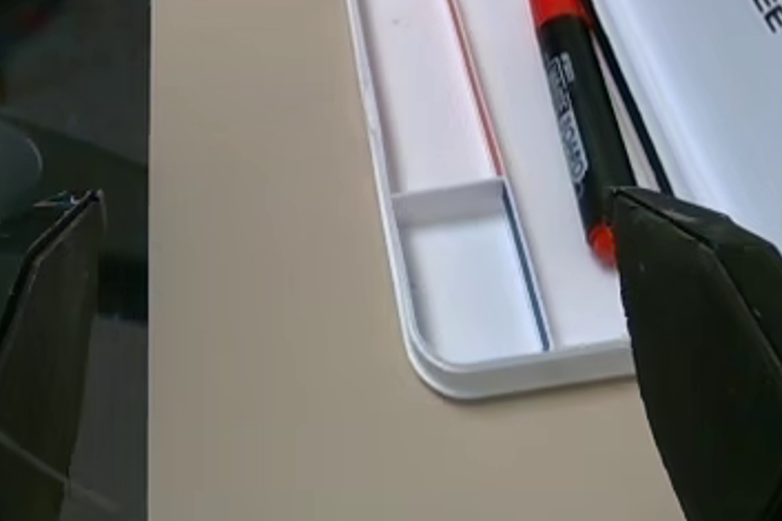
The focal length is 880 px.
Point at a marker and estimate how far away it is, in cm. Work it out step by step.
Location: (599, 165)
Edges: (559, 120), (613, 106)
Span in the image = sqrt((613 - 559)^2 + (120 - 106)^2) = 56 px
Real span ≈ 1.7 cm
Distance from the camera = focal length * real span / span in the image = 880 * 1.7 / 56 = 26.7 cm
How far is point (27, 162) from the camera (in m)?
0.52
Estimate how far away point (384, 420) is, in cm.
23.9
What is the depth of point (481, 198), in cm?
27.3
